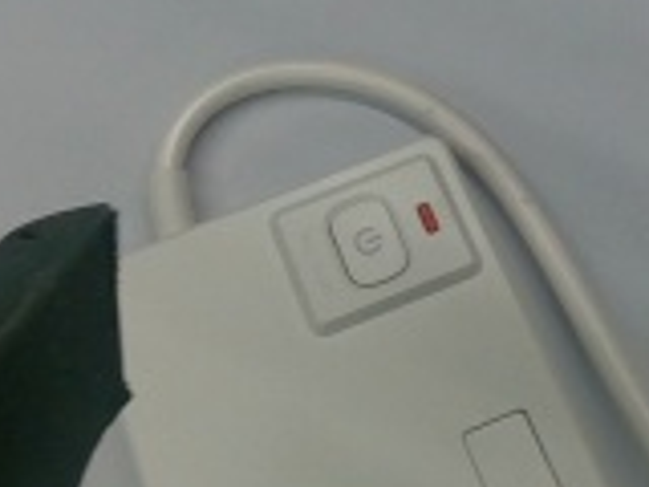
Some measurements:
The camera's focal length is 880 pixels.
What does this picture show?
A white device with a button and a curved cable lies on a pale grey surface, with something dark green at the left edge.
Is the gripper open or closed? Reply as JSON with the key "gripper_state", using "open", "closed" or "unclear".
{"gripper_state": "unclear"}
What distance separates the switch at (371, 249) from the camera?
I'd say 18.5 centimeters.
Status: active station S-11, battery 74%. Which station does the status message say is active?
The active station is S-11.
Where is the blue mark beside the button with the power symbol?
The mark is red, right of the button.
